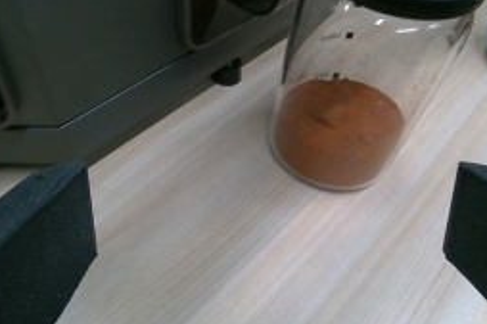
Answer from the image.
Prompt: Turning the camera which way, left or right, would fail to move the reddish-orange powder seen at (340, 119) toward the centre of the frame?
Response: Left.

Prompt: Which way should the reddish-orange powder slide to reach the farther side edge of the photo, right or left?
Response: Left.

